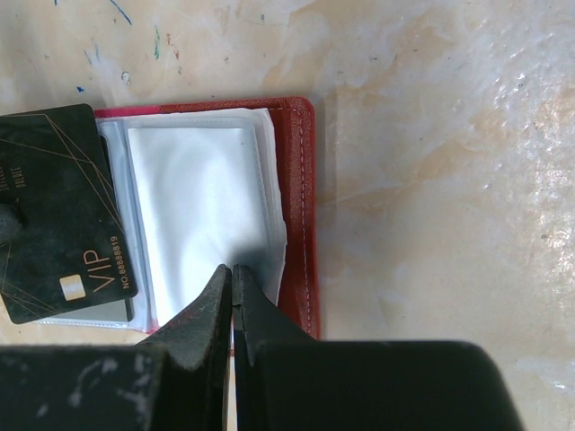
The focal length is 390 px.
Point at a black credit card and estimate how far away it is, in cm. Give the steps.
Pixel: (39, 211)
Edges: (12, 115), (59, 314)
Size in pixels = sqrt((59 - 12)^2 + (314 - 115)^2) = 204 px
Actual size ≈ 8.5 cm
Distance from the camera = focal length * actual size / size in pixels = 390 * 8.5 / 204 = 16.2 cm
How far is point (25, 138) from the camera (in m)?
0.147
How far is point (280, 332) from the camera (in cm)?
8.3
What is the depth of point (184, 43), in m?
0.139
